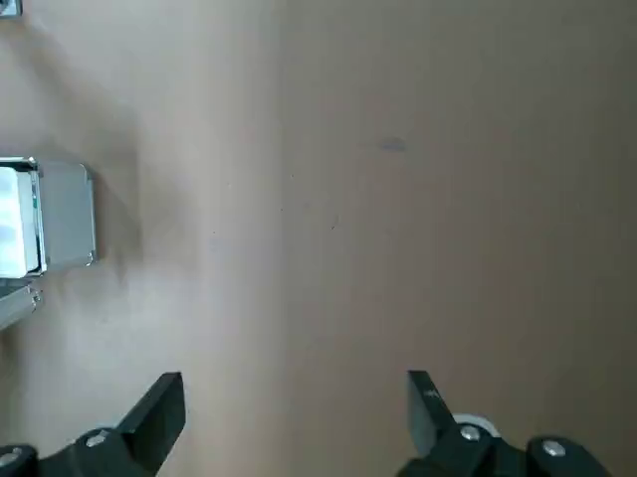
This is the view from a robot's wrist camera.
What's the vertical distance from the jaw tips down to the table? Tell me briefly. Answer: To bring its tips level with the table, the hand must descend 45.8 centimeters.
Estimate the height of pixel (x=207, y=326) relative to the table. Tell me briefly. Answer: Measured up from the table, pixel (x=207, y=326) is at 0.0 centimeters.
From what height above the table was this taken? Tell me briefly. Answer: The lens's height over the table is 60.7 centimeters.
